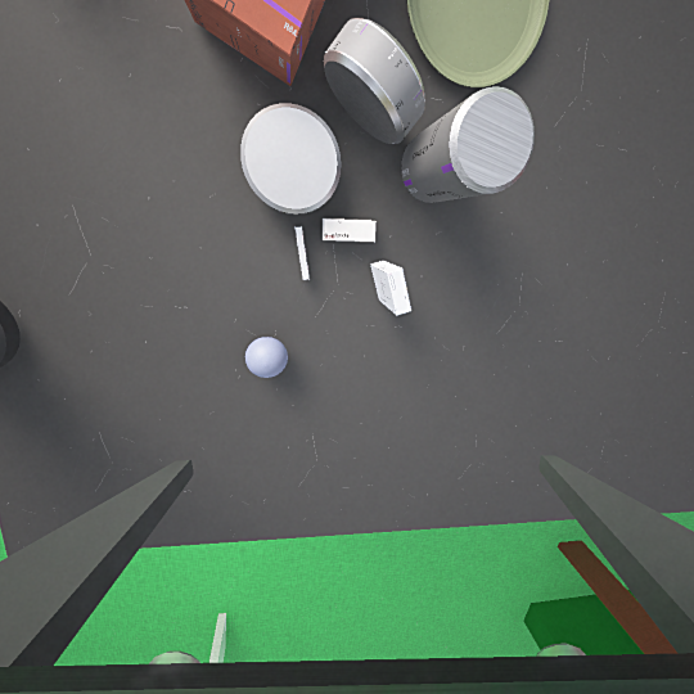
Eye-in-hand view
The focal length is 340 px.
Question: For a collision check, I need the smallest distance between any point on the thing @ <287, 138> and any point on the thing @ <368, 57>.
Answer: 2.7 centimeters

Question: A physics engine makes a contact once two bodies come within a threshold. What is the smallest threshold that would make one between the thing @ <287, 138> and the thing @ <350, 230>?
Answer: 1.0 centimeters

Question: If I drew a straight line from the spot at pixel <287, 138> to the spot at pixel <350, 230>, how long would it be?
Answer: 9.3 centimeters

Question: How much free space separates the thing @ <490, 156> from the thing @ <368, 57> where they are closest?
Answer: 1.0 centimeters

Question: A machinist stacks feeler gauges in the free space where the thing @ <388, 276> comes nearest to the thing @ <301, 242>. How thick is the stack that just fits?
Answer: 6.8 centimeters

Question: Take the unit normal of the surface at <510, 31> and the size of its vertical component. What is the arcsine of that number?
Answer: 90°

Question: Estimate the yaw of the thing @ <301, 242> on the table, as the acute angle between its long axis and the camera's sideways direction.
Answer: 84°

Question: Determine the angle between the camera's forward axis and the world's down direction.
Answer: 21°

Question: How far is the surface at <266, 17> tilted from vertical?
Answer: 90°

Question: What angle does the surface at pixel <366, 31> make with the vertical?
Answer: 55°

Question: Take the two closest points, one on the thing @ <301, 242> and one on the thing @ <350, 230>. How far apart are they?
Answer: 1.9 centimeters

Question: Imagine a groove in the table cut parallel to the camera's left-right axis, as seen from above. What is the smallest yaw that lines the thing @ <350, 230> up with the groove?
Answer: 1°

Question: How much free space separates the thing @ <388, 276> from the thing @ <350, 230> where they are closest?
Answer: 2.3 centimeters

